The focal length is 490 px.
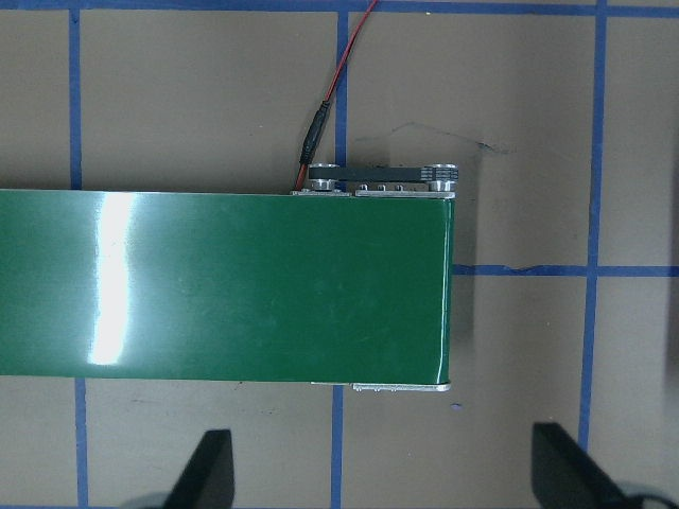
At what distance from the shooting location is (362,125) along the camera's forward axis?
1.471 ft

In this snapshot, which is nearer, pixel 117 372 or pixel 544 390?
pixel 117 372

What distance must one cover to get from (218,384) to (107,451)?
0.409 ft

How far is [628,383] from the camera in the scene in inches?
18.51

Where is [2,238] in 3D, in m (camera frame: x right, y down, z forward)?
(-0.273, -0.013, 0.391)

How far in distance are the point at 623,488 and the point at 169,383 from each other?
1.483 feet

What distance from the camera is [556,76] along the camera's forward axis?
448mm

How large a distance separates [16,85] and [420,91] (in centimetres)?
36.6

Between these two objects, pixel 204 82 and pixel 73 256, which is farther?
pixel 204 82

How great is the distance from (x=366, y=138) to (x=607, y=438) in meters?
0.37

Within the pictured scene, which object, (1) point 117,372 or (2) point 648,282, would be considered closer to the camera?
(1) point 117,372

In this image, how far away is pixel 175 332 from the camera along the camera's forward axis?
0.40 meters

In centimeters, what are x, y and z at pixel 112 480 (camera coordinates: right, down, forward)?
(-22.2, 21.8, 47.0)

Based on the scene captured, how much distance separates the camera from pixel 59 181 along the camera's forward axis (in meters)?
0.45

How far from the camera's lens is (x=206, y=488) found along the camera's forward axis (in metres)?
0.12

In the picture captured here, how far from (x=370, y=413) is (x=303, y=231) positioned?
195mm

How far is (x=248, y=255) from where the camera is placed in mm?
394

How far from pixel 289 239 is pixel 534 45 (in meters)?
0.28

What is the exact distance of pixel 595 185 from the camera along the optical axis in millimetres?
455

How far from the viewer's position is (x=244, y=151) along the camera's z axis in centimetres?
44.9

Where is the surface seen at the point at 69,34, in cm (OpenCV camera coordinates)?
(-24.6, -19.7, 43.9)
